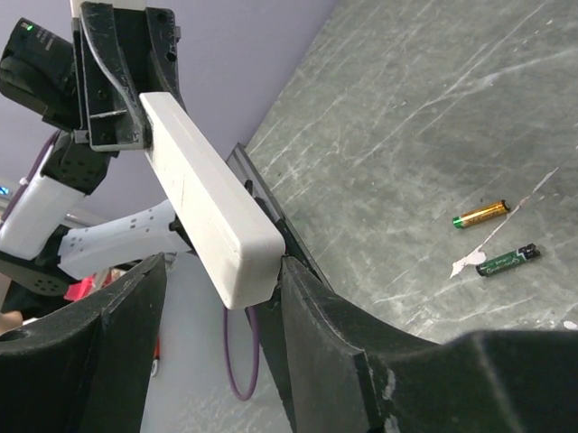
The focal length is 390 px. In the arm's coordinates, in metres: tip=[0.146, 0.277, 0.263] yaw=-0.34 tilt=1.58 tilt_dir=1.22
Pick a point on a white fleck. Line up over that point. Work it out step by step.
White fleck: at (469, 262)
Going straight down, the gripper lands at: (223, 264)
Gap right in the picture ≈ -0.009 m (measured parallel to the ground, though from here the point appears right of the landing spot)
Gap up in the picture ≈ 0.101 m
Picture right, in the arm's axes = (cos(yaw), sin(yaw)) = (cos(-0.34), sin(-0.34)) = (0.943, -0.333)
Picture up, in the arm's axes = (-sin(yaw), cos(yaw)) = (0.333, 0.943)
Move = gap right × picture right + gap up × picture up = -0.009 × (0.943, -0.333) + 0.101 × (0.333, 0.943) = (0.025, 0.098) m
Target = tip + move = (0.146, 0.277) + (0.025, 0.098) = (0.171, 0.375) m
Length of the move = √(0.025² + 0.098²) = 0.101 m
Lined up before moving (within 0.02 m)? 0.101 ≥ 0.02, so no
